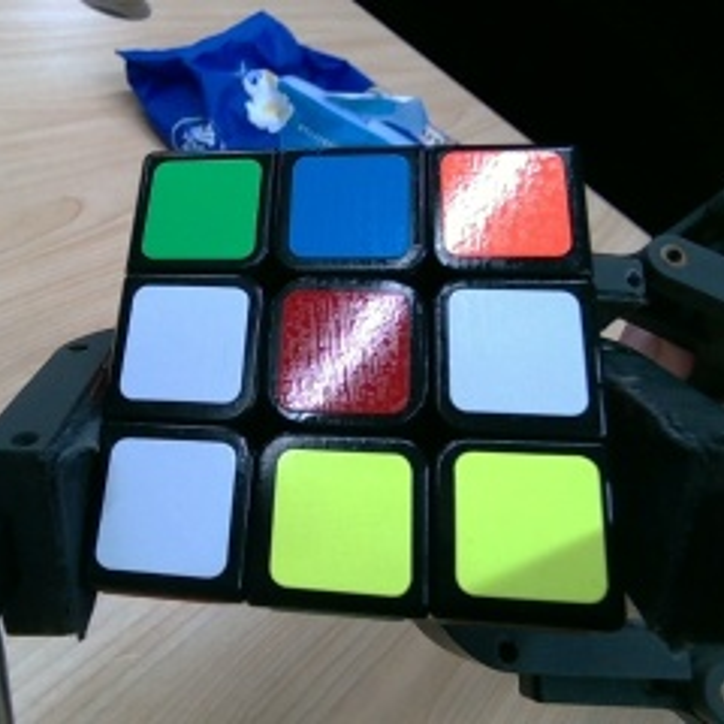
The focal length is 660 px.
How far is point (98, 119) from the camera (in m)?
0.33
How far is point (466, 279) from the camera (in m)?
0.08
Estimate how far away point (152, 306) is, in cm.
8.8
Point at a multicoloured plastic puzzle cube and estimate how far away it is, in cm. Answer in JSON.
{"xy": [354, 472], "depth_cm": 7.8}
